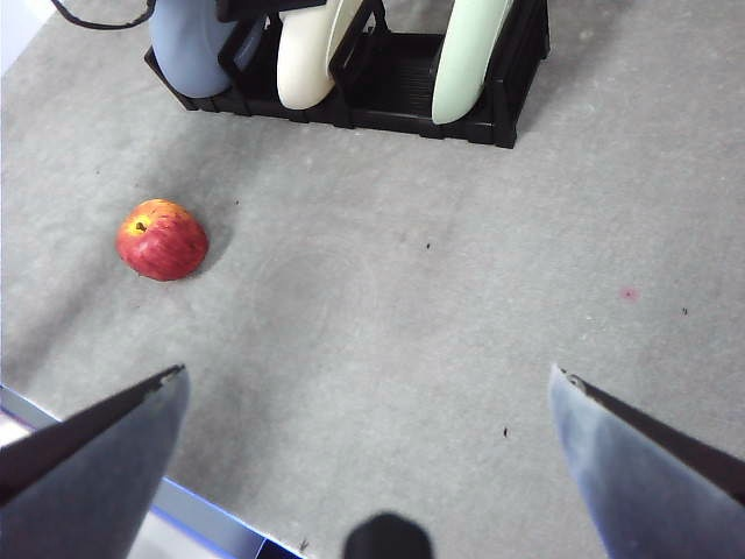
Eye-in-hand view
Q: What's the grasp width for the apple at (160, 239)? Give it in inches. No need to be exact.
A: 3
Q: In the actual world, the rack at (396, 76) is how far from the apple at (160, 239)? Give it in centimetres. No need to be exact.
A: 28
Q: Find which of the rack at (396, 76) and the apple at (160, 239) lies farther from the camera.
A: rack
